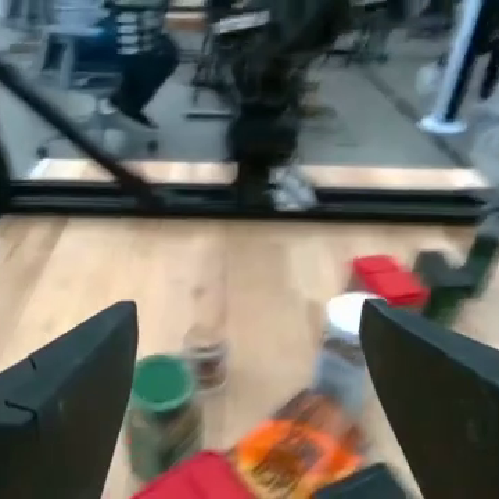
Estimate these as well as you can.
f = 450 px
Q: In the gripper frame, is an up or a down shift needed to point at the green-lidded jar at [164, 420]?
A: Down
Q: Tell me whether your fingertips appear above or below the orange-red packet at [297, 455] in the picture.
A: Above
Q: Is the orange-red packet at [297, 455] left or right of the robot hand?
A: Right
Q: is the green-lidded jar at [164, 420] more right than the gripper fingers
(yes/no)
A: No
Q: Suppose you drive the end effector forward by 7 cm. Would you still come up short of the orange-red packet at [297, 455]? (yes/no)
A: Yes
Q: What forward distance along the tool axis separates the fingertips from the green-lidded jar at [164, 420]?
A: Approximately 12.4 cm
